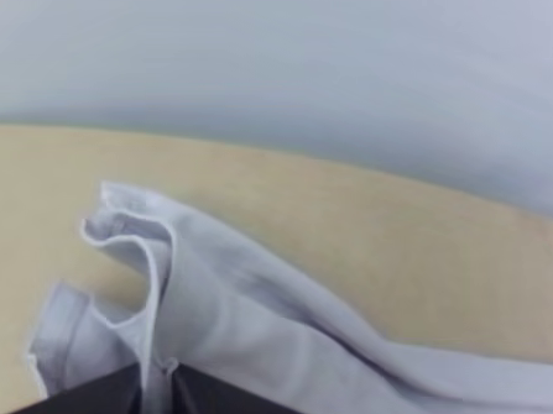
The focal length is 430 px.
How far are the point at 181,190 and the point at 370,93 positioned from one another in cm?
15.6

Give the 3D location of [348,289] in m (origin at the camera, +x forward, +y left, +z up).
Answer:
(0.264, -0.047, -0.050)

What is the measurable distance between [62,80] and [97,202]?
9.9cm

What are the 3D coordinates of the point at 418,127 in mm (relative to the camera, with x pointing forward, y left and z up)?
(331, -118, 65)

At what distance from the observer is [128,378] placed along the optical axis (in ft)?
0.273

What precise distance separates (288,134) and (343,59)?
7.8 centimetres

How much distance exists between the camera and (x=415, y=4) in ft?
0.807

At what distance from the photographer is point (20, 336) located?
201 millimetres

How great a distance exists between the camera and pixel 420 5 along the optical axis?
247 mm

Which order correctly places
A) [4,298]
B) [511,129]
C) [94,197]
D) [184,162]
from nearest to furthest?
[4,298] < [94,197] < [184,162] < [511,129]

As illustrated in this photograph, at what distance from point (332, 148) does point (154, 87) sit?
14.7cm

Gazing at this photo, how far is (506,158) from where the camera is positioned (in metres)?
0.355

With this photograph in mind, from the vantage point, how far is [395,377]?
0.756ft

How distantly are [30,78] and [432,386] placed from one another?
1.119 feet

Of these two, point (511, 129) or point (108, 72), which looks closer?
point (108, 72)

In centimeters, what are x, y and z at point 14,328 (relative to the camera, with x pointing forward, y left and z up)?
(20.3, 14.8, -6.8)

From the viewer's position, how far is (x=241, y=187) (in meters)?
0.293

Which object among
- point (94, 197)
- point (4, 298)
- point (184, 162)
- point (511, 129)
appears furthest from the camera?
point (511, 129)

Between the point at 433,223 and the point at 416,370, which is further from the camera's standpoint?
the point at 433,223

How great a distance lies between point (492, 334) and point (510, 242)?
90 mm

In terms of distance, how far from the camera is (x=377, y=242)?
0.952ft

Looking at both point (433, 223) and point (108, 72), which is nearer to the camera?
point (108, 72)

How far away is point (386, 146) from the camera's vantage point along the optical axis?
1.135ft
